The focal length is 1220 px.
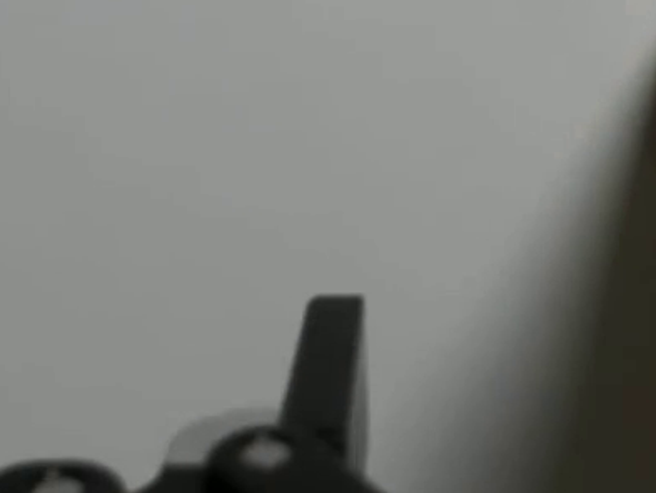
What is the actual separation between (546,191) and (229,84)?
0.201 ft

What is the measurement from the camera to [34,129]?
9.11 inches

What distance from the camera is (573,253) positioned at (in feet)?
0.745

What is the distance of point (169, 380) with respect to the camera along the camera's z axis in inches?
9.70

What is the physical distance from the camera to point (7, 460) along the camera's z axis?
0.257 m

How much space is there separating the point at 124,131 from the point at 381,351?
0.064m

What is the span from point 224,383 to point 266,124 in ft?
0.176

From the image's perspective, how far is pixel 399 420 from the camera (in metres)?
0.243

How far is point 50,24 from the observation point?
0.734 feet

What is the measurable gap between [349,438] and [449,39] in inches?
4.08

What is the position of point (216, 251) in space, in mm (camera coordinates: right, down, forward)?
(-21, 1, 236)

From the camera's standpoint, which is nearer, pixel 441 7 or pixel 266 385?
pixel 441 7

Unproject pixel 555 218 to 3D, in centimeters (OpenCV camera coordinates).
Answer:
(4.2, -0.5, 22.5)

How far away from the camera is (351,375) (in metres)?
0.139

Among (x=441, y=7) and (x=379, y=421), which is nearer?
(x=441, y=7)

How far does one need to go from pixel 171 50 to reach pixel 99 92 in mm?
16

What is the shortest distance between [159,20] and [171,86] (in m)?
0.012

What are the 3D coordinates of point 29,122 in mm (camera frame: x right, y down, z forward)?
(-54, -23, 231)

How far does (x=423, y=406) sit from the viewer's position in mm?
242

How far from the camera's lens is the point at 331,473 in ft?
0.384
